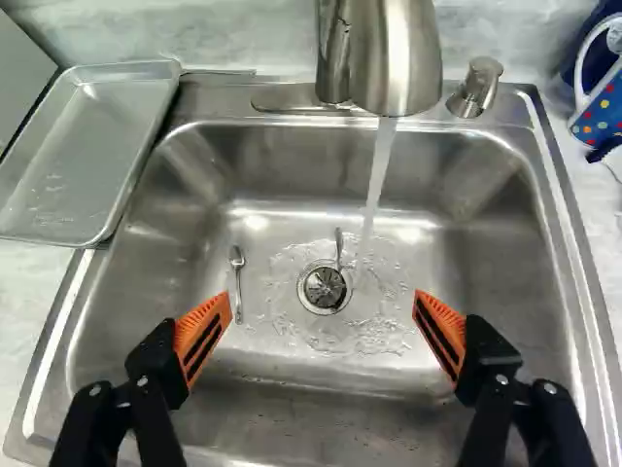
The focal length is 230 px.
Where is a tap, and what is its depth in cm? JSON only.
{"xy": [476, 92], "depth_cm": 28.3}
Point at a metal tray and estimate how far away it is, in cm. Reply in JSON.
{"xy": [72, 165], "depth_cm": 32.7}
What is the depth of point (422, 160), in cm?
34.2
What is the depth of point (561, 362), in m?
0.21
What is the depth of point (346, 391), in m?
0.38
